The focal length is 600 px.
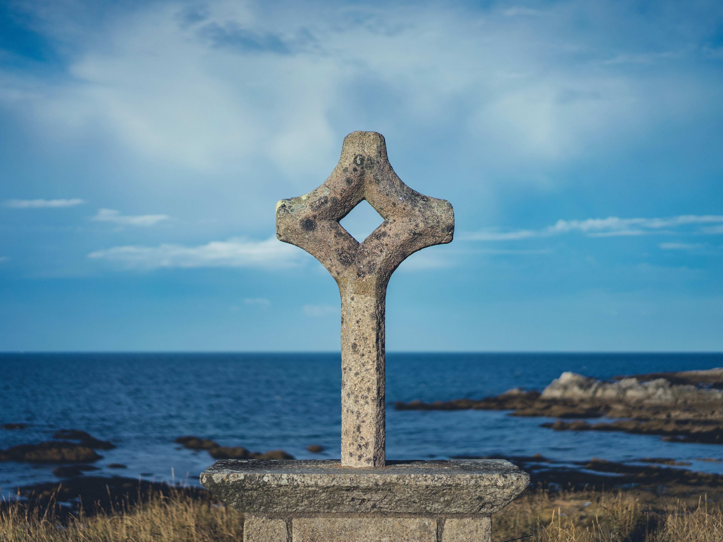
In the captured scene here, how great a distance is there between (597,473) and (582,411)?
15471 mm

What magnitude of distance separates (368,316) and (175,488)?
27.9 feet

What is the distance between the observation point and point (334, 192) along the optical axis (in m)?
4.03

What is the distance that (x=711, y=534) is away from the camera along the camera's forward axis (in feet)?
19.7

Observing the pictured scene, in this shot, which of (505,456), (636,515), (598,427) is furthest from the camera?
(598,427)

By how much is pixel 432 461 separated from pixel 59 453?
20564 millimetres

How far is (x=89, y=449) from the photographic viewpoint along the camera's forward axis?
21494 millimetres

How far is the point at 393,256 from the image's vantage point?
13.3ft

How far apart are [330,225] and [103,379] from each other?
7843 centimetres

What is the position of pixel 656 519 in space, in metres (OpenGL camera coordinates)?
(3.80, -3.19, -7.71)

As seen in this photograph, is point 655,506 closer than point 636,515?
No

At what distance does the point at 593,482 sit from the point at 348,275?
46.2 feet

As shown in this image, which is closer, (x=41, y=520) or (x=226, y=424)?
(x=41, y=520)

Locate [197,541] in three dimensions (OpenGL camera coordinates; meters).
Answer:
(-1.82, -3.01, -6.66)

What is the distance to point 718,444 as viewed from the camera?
809 inches

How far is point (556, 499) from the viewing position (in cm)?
1109

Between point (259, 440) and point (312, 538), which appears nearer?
point (312, 538)

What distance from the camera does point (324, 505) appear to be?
3566mm

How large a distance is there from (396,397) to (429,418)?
19009 millimetres

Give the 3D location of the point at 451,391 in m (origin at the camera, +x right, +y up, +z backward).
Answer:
(8.95, -12.02, -59.70)

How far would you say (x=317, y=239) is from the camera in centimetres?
400

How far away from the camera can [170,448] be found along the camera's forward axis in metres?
24.7

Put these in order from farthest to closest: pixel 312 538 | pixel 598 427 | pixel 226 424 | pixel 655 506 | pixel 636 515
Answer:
pixel 226 424
pixel 598 427
pixel 655 506
pixel 636 515
pixel 312 538
